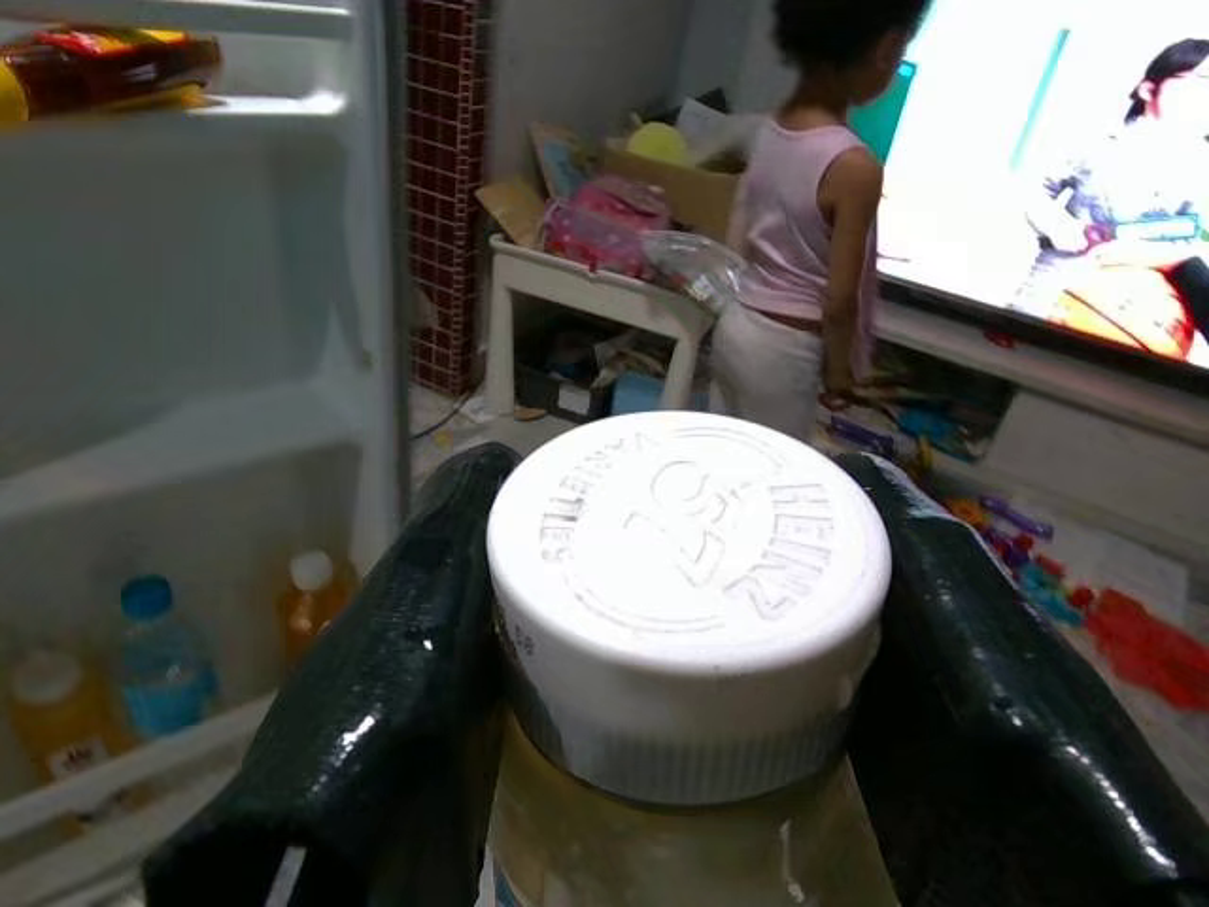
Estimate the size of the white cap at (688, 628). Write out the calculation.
Real size ≈ 3.9 cm
Endpoints: (688, 414), (688, 804)
Apparent size = 804 - 414 = 390 px
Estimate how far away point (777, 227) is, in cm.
102.1
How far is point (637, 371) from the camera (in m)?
1.60
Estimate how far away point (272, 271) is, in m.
0.51
